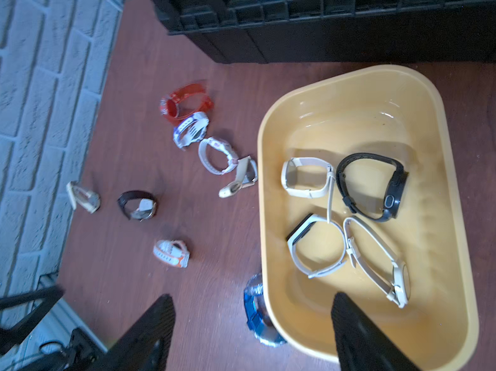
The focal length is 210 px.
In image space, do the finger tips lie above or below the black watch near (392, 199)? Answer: below
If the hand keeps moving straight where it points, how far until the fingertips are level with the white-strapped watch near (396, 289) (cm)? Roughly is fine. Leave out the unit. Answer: 9
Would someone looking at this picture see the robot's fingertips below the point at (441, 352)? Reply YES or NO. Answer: NO
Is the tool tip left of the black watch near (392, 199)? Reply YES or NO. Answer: YES
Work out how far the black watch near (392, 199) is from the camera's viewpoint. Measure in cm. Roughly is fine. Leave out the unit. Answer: 20
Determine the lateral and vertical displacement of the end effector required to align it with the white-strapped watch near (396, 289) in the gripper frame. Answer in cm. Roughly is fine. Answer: 14 right and 9 down
